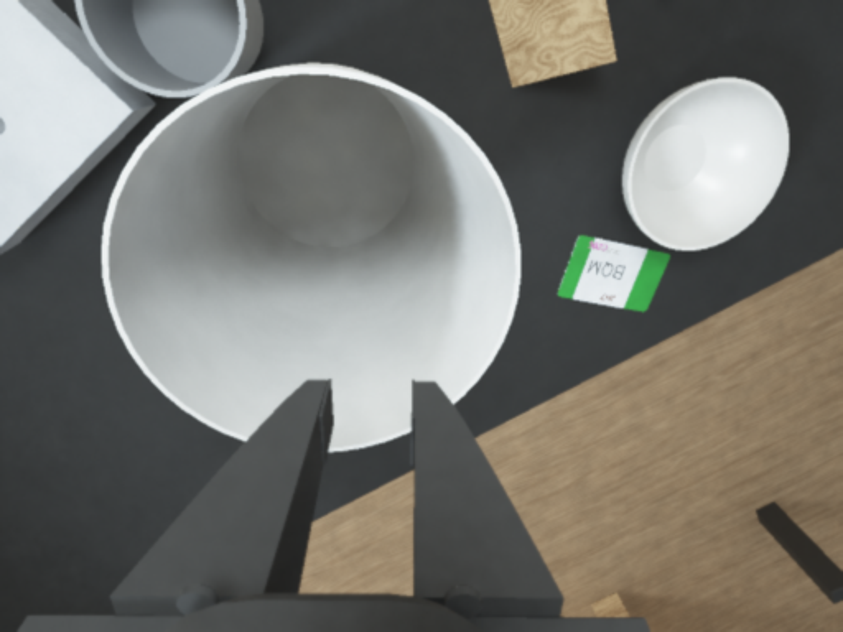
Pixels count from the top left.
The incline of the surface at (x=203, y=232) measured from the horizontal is 89 degrees.
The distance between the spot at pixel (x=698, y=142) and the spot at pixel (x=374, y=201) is 252 mm.
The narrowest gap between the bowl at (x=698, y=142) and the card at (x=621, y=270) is 31 mm.
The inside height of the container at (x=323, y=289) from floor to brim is 230 mm.
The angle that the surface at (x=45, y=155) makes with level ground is 0 degrees.
